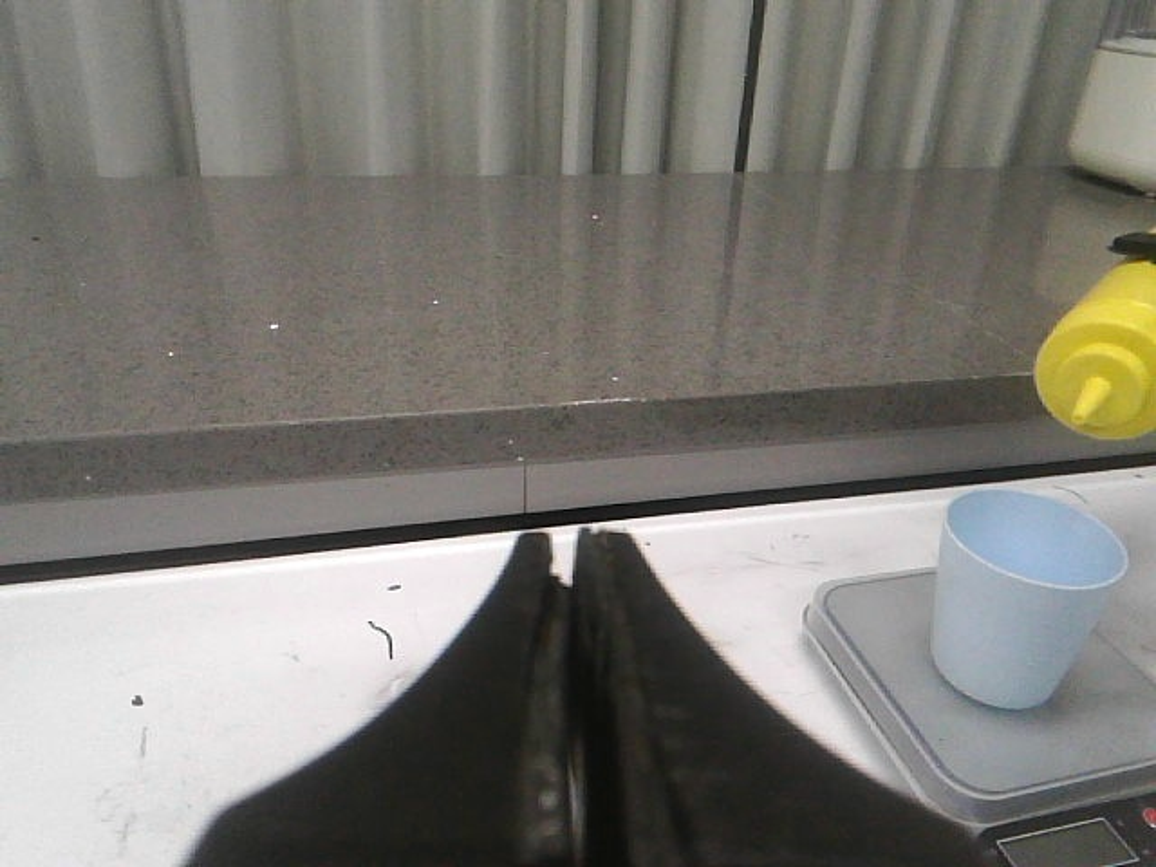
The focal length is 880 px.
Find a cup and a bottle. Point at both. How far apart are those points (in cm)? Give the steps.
Cup: at (997, 604), depth ≈ 38.6 cm
Bottle: at (1097, 356), depth ≈ 40.7 cm
Gap across the image ≈ 12.1 cm
Depth gap = 40.7 − 38.6 = 2.1 cm
Straight-line distance = √(gap across the image² + depth gap²) = √(12.1² + 2.1²) = 12.3 cm
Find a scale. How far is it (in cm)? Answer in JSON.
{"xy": [1053, 781], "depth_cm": 38.6}
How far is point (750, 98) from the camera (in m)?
1.176
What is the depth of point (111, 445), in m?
0.512
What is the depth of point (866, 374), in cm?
61.8
